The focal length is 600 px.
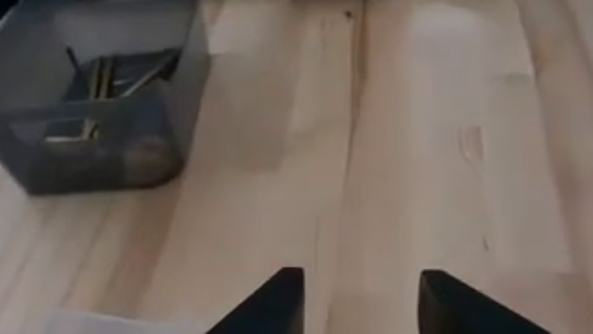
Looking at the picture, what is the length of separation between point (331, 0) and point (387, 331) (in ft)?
1.23

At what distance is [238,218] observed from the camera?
0.39 m

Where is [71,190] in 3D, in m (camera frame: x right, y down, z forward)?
(-0.159, 0.017, 0.431)

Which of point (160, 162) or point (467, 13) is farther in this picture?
point (467, 13)

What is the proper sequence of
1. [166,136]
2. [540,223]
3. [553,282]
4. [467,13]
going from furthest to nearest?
1. [467,13]
2. [166,136]
3. [540,223]
4. [553,282]

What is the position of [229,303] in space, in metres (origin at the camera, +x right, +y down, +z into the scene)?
(-0.038, 0.078, 0.341)

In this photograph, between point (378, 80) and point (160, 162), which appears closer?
point (160, 162)

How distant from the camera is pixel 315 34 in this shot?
1.810 feet

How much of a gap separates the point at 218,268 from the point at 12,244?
0.15 meters

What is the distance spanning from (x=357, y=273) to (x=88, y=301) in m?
0.16

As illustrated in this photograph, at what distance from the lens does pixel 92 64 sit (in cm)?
55.9

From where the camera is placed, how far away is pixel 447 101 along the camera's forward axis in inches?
17.85

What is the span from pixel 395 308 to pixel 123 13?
368 millimetres

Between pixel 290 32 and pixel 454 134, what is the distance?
205 mm

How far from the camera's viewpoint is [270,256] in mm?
364

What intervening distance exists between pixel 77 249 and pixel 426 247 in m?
0.22

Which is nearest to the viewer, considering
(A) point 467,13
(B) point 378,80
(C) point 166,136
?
(C) point 166,136

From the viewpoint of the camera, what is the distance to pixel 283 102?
1.575 ft

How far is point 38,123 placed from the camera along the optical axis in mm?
390

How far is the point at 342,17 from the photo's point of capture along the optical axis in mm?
568

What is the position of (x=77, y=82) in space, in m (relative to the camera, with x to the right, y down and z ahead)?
(-0.193, -0.074, 0.542)

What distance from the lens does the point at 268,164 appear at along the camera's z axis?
42.8 centimetres
